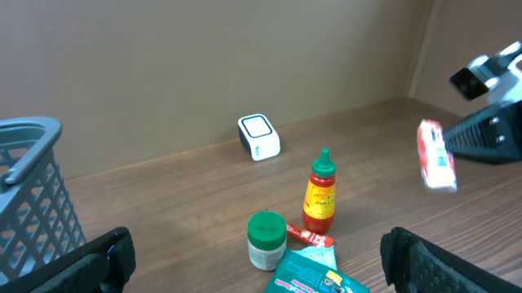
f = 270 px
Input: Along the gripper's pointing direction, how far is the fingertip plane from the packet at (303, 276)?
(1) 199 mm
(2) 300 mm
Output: 1
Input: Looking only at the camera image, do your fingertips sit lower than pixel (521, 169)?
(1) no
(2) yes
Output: 2
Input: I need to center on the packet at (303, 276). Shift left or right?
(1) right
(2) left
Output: 1
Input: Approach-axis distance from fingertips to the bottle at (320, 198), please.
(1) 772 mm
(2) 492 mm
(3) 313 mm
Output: 3
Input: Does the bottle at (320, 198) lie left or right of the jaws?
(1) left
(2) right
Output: 2
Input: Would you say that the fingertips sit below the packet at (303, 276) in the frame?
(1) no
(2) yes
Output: 1
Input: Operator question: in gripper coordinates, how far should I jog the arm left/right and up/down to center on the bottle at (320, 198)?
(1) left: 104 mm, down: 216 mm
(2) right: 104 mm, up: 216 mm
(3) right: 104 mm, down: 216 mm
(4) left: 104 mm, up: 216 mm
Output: 3
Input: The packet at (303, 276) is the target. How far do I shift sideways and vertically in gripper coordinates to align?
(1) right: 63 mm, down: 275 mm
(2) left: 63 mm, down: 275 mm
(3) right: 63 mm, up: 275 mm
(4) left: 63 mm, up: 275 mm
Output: 1
